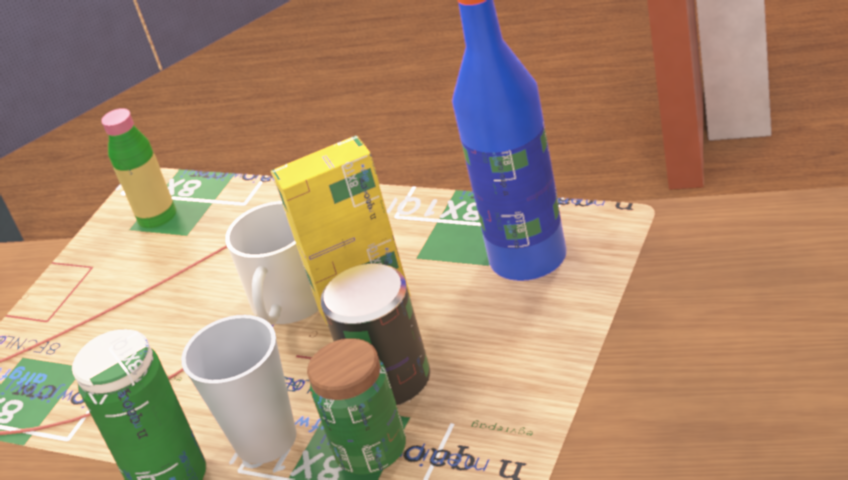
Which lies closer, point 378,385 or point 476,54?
point 378,385

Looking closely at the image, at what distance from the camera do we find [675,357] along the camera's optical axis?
111.8cm

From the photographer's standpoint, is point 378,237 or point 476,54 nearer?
point 476,54

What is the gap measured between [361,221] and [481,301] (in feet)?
0.46

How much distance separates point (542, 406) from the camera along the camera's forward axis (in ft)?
3.62

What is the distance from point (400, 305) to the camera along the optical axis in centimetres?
108.6

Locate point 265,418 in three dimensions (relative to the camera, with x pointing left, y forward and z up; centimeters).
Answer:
(13.2, 108.6, -14.8)

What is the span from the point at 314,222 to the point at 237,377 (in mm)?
181

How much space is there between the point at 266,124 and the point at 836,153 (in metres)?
1.42

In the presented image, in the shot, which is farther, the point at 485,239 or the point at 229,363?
the point at 485,239

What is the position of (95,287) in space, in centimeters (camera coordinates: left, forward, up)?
(34.4, 137.0, -5.0)

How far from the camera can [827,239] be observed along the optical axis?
1.19 meters

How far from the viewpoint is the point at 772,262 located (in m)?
1.19

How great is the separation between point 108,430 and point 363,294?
0.23 meters

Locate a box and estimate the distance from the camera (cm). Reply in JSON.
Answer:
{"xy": [336, 213], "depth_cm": 116.8}

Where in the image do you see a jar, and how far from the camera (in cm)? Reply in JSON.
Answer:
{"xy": [137, 409], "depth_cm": 103.2}

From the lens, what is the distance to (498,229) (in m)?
1.20

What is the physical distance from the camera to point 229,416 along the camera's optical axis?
3.531ft

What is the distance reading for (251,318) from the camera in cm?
109.9
